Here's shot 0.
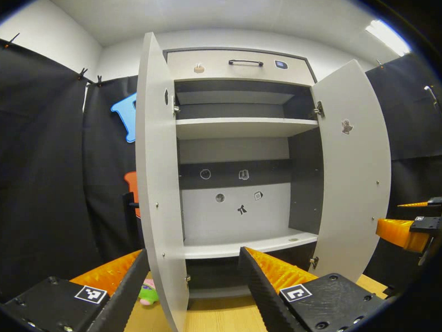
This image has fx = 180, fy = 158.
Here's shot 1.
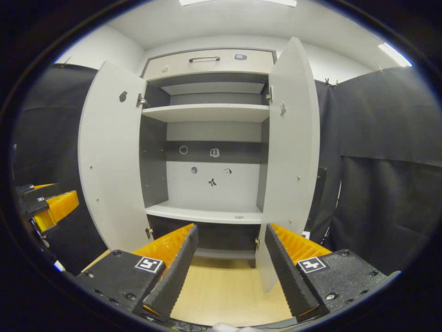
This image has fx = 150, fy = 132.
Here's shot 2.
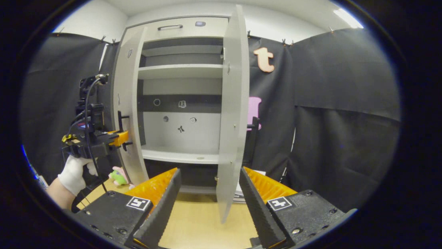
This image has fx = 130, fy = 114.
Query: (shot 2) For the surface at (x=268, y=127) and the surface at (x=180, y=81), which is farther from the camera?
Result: It's the surface at (x=268, y=127).
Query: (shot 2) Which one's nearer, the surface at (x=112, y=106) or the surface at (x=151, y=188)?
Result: Looks like the surface at (x=151, y=188).
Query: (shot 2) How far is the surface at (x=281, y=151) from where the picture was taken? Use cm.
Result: About 116.2 cm from the camera.
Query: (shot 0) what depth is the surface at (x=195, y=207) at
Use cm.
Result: 69.4 cm or so.
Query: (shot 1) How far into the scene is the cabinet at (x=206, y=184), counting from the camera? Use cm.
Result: It's about 84.1 cm away.
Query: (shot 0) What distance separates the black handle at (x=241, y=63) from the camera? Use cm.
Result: Maybe 47.4 cm.
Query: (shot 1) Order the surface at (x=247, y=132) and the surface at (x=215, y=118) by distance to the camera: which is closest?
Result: The surface at (x=215, y=118), it seems.
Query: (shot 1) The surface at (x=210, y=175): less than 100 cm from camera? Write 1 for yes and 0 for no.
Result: 1
